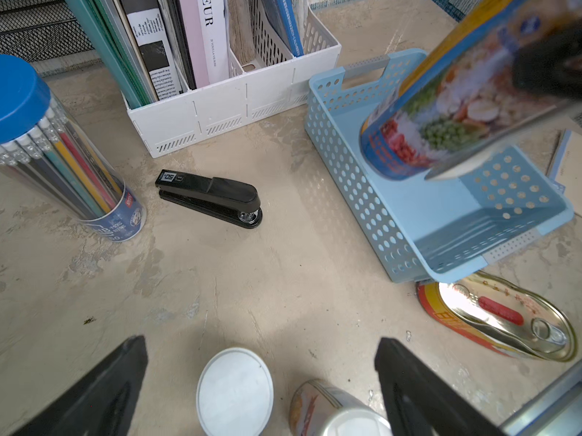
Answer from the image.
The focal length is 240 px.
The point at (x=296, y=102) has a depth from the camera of 0.41 m.
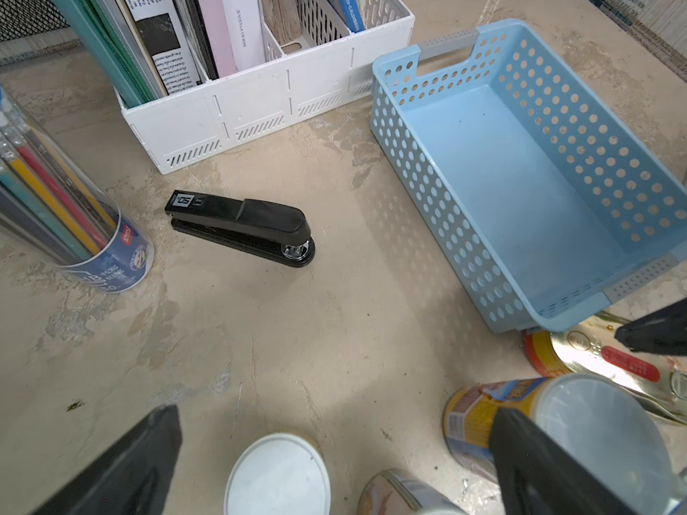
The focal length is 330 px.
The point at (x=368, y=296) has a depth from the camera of 0.34 m.
